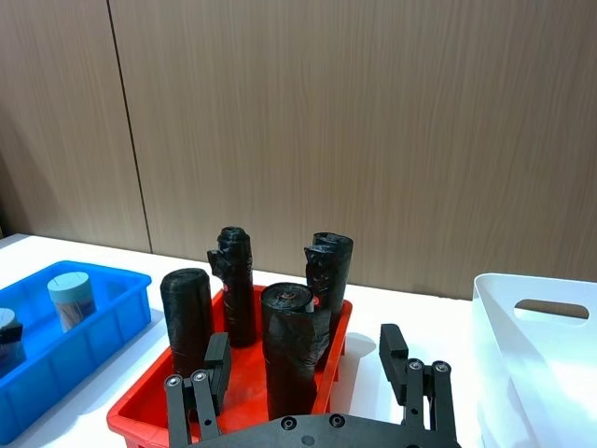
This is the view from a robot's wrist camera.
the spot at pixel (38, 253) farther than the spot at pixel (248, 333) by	29.0 cm
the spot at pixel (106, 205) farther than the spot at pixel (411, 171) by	21.1 cm
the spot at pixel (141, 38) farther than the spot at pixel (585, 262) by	9.1 cm
